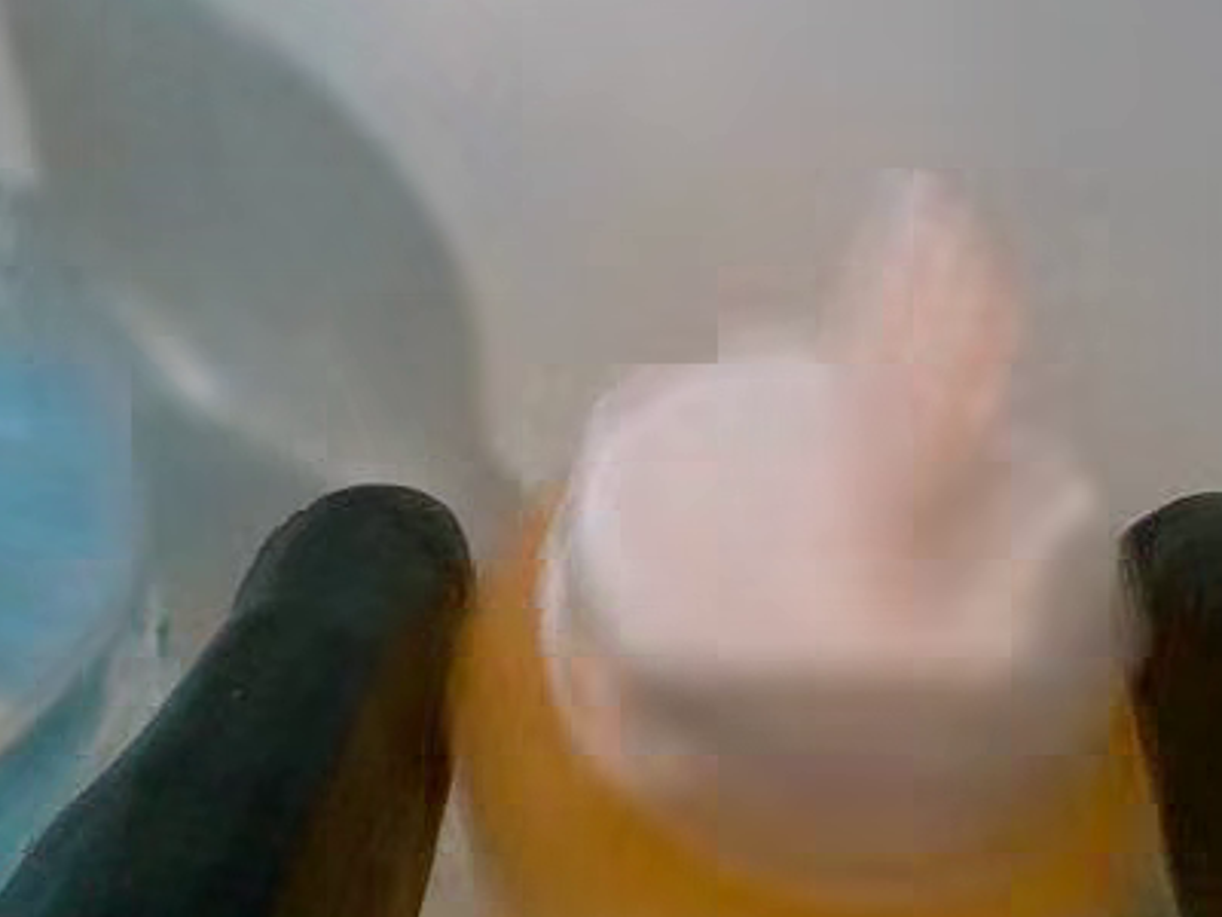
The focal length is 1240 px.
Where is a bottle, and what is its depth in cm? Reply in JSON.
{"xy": [801, 787], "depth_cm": 7.1}
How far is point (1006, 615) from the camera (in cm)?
7.6
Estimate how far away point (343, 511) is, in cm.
8.1
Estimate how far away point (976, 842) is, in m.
0.08
